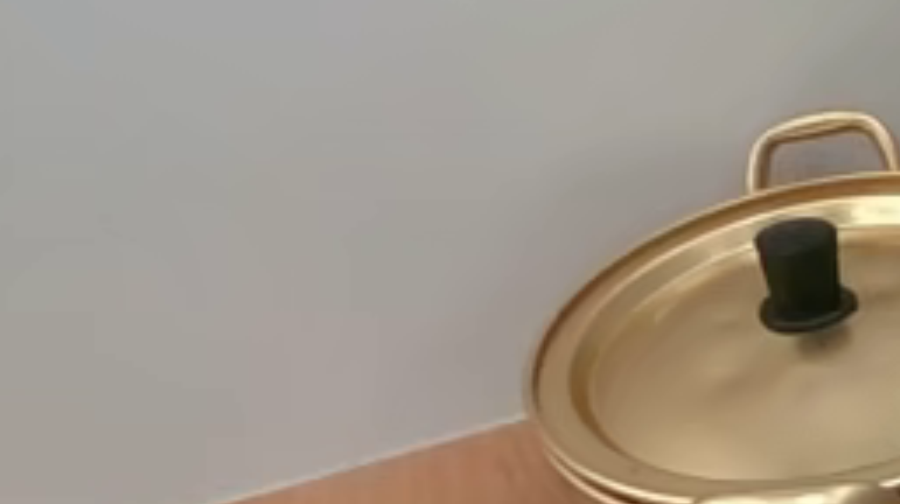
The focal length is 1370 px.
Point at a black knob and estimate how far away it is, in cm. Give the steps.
Pixel: (796, 246)
Opposite edges: (804, 217), (810, 329)
Apparent span = √((810 − 804)² + (329 − 217)²) = 112 px
Actual span ≈ 3.1 cm
Distance from the camera = focal length × actual span / apparent span = 1370 × 3.1 / 112 = 37.9 cm
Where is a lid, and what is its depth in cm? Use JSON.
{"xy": [866, 327], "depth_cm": 37.2}
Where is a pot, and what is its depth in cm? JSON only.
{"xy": [828, 393], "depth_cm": 35.2}
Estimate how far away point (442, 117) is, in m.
0.47
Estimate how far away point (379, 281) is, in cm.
49.6
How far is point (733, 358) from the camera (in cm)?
38.1
